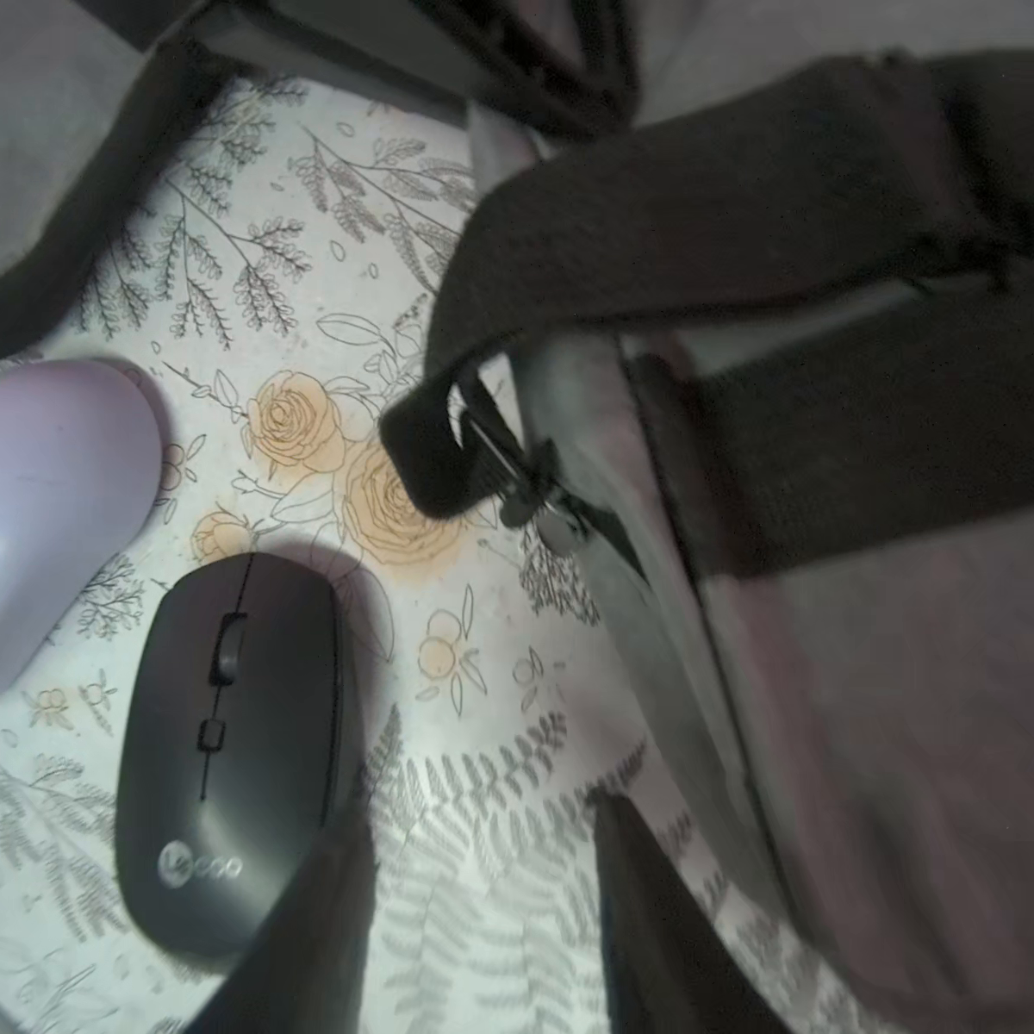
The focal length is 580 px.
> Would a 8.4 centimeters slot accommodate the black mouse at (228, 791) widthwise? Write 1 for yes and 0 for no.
1
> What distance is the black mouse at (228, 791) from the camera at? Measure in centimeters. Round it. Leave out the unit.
14
